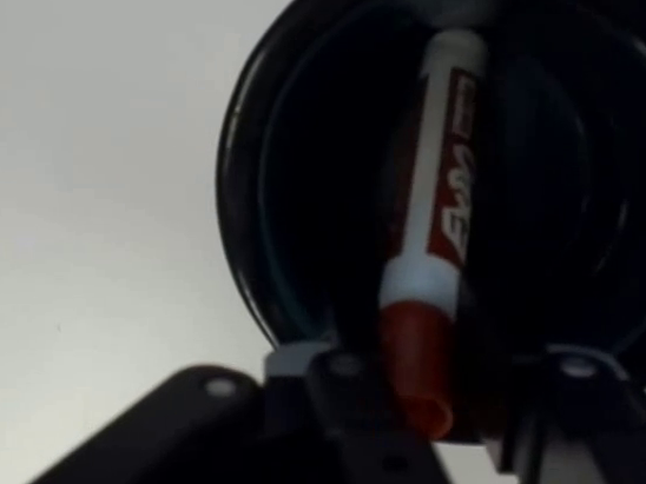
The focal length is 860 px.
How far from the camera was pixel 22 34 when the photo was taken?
278 millimetres

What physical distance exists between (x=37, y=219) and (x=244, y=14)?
0.097m

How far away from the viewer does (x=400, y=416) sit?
0.380 feet

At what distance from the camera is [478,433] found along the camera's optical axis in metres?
0.165

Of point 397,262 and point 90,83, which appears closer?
point 397,262

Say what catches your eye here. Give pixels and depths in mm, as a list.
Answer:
- marker [439, 172]: 194 mm

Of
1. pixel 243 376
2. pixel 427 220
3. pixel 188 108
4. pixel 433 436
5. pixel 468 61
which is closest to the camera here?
pixel 243 376

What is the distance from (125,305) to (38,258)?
1.35 inches

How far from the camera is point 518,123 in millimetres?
227

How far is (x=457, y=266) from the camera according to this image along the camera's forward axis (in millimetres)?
182

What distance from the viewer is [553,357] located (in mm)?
133

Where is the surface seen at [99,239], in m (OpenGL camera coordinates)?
(-0.074, 0.001, -0.282)

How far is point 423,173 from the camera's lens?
0.194 m

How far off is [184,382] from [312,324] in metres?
0.061

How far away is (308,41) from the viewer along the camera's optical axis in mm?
174

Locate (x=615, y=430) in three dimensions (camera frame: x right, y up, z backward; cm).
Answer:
(3.6, -2.3, -11.0)

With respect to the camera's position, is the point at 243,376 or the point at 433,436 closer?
the point at 243,376
